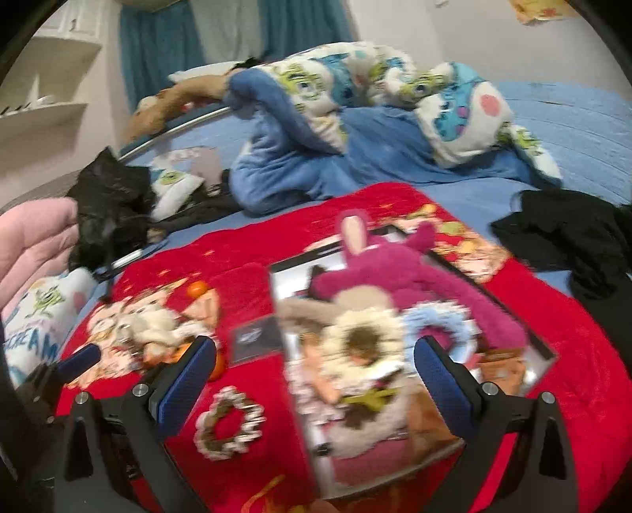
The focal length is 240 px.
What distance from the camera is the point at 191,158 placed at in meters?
1.090

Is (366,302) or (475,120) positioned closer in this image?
(366,302)

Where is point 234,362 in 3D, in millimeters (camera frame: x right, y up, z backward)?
(-96, -112, -262)

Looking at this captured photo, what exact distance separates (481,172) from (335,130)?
0.515 m

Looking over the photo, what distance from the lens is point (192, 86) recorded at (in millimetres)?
852

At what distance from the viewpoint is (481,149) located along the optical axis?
58.3 centimetres

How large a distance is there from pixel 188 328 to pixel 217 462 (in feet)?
0.566

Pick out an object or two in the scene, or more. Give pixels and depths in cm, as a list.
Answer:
- pink plush [379,272]: 23.4 cm
- black tray [411,379]: 15.3 cm
- light blue scrunchie [442,322]: 15.3 cm
- cream scrunchie [362,343]: 17.1 cm

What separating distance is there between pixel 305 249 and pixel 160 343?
30.7 cm

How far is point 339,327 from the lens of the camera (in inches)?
6.97

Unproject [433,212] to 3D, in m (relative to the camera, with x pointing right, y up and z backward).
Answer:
(0.246, 0.114, -0.454)

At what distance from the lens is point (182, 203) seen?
1.043 m

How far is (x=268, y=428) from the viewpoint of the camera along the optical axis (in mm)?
182

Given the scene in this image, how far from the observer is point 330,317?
205 millimetres

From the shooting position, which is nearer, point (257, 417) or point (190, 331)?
point (257, 417)

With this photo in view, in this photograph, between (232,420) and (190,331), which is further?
(190,331)

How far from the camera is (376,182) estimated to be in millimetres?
696

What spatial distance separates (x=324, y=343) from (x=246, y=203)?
2.115 feet
